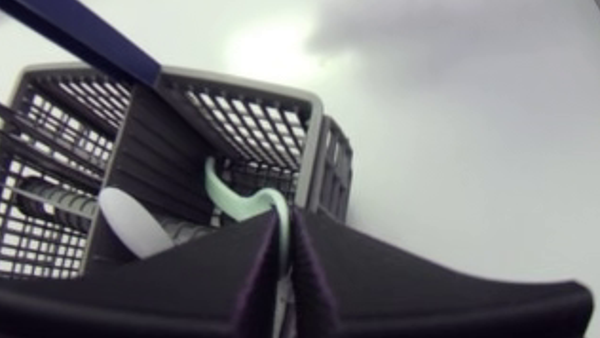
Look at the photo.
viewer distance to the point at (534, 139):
240 mm
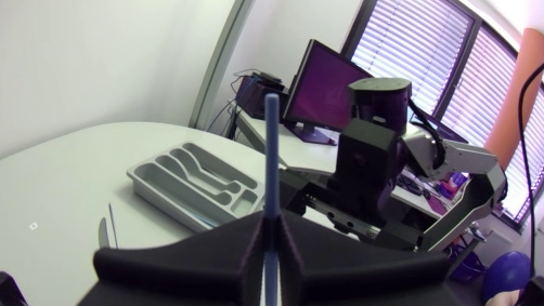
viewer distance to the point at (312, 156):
1267 mm
